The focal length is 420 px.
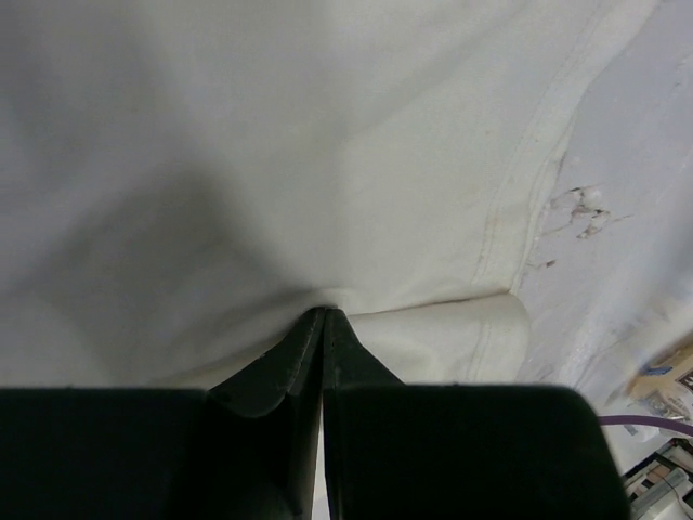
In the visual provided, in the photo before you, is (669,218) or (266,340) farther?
(669,218)

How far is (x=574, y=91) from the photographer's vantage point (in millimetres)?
156

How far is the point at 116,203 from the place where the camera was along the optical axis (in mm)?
97

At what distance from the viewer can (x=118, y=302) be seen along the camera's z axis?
110mm

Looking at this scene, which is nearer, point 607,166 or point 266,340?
point 266,340

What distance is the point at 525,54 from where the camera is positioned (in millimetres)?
136

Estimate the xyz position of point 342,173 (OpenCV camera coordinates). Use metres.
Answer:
(0.000, -0.027, 0.125)

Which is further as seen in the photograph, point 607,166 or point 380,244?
point 607,166

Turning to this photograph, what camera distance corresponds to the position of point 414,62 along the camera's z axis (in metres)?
0.117

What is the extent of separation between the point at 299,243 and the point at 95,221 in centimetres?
5.4

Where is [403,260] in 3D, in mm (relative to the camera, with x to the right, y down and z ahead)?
(22, -2, 153)

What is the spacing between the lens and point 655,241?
269 mm

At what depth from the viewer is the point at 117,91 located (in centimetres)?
8.7

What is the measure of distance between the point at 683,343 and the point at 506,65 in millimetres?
441

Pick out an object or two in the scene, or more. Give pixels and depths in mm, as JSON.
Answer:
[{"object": "cream-white t-shirt", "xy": [271, 164], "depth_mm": 112}]

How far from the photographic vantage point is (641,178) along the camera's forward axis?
21.5 cm

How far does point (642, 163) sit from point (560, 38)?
0.106 meters

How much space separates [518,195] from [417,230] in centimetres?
4.9
